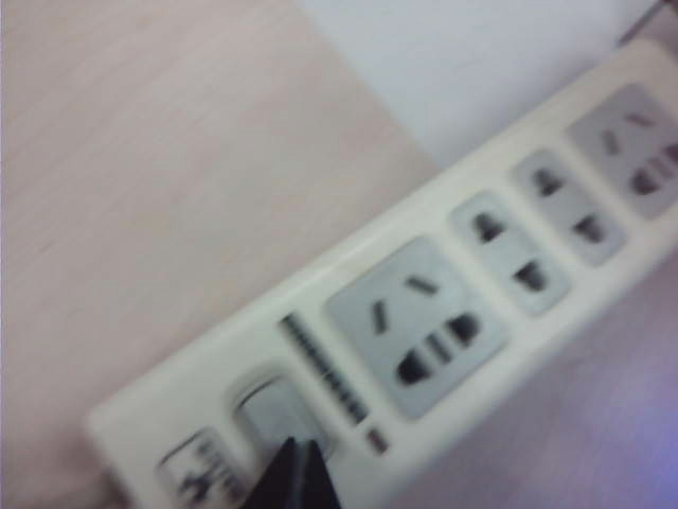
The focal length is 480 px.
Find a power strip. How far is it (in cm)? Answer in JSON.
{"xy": [385, 349], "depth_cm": 11.1}
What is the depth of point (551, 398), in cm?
15.0
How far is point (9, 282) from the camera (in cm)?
13.6
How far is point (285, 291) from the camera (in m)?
0.113
